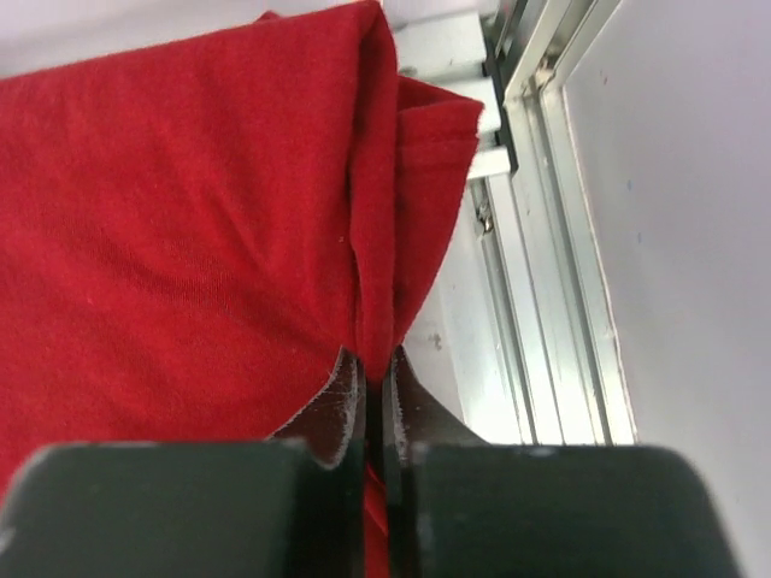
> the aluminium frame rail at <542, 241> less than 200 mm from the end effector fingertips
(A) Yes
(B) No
(A)
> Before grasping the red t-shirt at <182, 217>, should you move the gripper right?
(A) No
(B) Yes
(A)
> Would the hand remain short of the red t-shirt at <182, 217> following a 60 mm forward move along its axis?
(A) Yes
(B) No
(B)
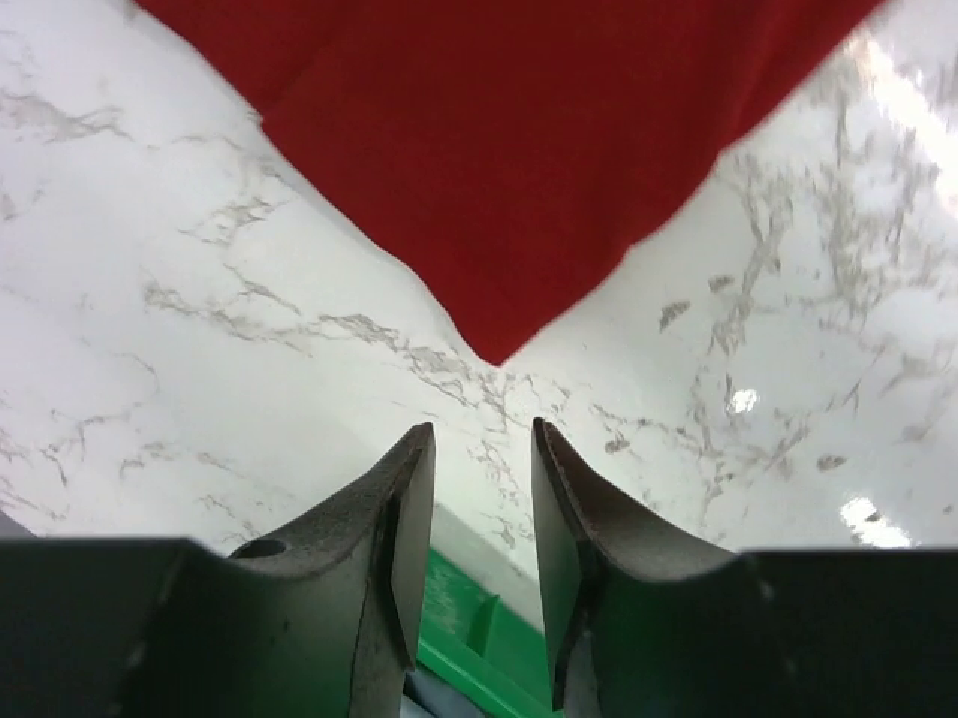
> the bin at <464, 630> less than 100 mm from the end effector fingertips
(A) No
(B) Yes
(A)
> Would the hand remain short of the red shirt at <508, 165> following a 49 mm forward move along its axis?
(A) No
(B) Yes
(B)
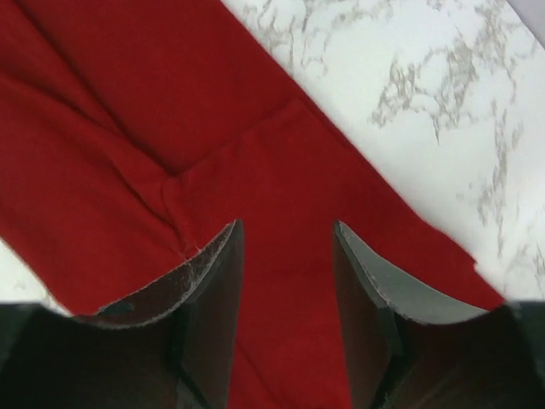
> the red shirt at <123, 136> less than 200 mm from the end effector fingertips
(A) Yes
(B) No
(A)
